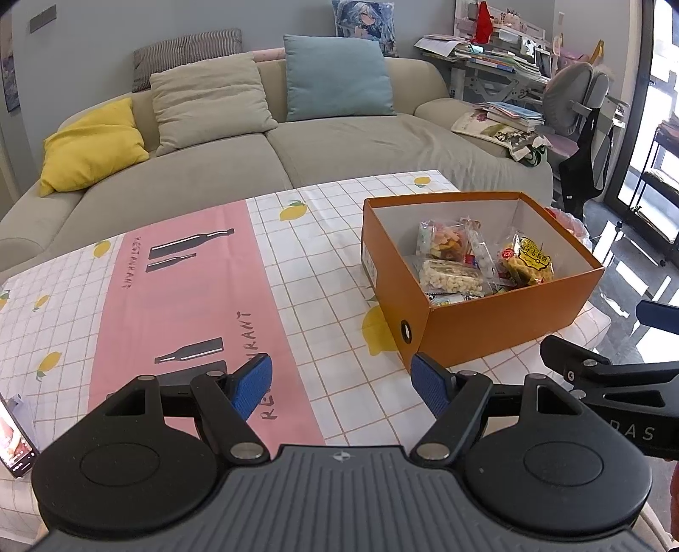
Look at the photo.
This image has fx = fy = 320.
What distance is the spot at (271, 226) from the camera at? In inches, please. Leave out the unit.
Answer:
23.4
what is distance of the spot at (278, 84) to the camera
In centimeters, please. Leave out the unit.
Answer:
111.8
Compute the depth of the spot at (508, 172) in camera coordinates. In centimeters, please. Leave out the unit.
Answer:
95.2
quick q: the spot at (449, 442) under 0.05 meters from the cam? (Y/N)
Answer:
N
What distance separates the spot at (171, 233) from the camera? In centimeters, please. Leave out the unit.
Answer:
58.6
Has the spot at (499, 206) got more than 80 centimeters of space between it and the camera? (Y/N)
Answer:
N
